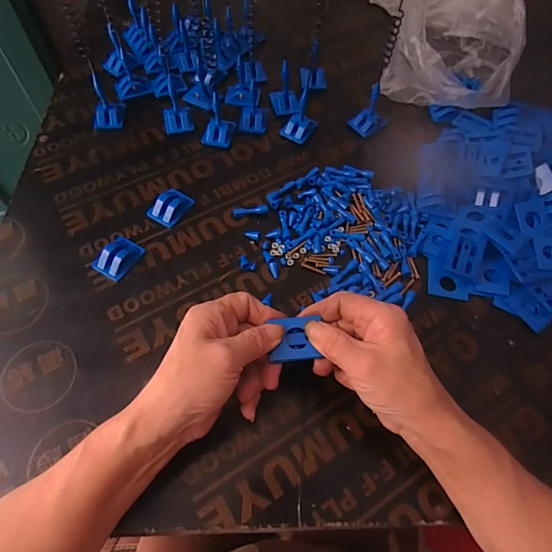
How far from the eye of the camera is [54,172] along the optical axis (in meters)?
0.462

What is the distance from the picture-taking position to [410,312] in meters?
0.388

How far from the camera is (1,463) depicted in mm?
312

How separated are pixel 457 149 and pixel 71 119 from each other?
0.488 metres

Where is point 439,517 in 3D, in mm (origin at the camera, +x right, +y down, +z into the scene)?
(129, 190, 305)

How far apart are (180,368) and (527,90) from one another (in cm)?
63.7

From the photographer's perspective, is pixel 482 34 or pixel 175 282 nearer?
pixel 175 282

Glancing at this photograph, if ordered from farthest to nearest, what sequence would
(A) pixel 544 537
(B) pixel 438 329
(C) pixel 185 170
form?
1. (C) pixel 185 170
2. (B) pixel 438 329
3. (A) pixel 544 537

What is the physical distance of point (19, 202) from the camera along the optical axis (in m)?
0.443

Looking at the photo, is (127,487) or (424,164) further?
(424,164)

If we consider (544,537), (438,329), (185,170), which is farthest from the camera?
(185,170)

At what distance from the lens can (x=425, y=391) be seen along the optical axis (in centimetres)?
25.7

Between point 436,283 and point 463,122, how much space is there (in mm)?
252

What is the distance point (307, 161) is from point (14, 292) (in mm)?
346

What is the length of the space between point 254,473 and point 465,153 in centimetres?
43.4

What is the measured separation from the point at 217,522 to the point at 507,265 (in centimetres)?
36.3

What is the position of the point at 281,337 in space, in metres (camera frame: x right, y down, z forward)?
(0.004, 0.047, 0.302)

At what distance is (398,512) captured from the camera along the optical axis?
0.304 meters

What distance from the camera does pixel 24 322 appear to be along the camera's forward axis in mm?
371

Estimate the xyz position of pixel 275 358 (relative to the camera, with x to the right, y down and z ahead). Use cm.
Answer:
(-0.1, 6.3, 30.2)

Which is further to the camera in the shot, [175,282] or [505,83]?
[505,83]

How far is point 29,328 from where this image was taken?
36.8 cm

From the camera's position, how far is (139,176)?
1.520 feet
